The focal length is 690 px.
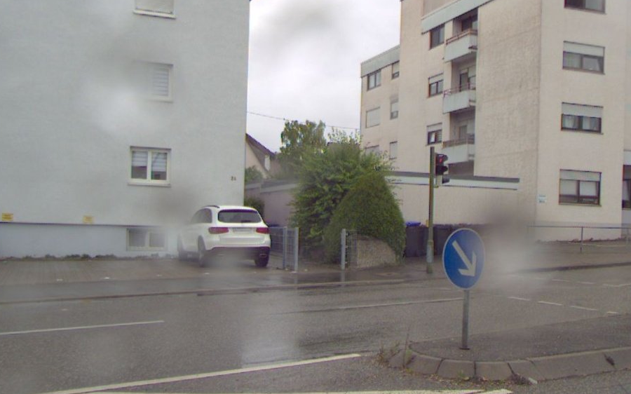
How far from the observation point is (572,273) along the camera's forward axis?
16925 millimetres

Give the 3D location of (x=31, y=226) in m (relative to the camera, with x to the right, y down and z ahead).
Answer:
(-8.62, 0.88, 20.74)

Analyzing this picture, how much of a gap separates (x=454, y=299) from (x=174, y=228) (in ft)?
54.2

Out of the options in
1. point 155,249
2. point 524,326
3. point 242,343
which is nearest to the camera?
point 524,326

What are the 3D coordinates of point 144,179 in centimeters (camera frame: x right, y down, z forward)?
(-549, -52, 2209)

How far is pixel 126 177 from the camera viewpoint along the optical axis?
861 inches

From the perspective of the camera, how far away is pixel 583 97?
109 feet

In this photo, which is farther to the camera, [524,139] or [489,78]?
[489,78]

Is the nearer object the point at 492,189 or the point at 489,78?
the point at 492,189

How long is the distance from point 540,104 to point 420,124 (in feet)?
33.7

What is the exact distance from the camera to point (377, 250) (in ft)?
61.6

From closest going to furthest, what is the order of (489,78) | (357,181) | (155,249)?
1. (357,181)
2. (155,249)
3. (489,78)

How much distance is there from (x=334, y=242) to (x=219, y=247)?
3.13 meters

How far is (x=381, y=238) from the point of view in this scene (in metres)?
18.9

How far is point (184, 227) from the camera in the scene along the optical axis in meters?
20.3

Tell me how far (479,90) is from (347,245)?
2032 cm

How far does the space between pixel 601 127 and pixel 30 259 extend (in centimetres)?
2630

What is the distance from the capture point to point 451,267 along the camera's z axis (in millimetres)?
7032

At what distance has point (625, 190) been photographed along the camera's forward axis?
3643cm

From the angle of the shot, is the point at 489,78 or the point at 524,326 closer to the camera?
the point at 524,326

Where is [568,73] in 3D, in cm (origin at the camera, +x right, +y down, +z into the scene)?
(1192, -554, 3293)

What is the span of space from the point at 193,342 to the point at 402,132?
2491 cm

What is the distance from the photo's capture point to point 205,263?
18.4 metres
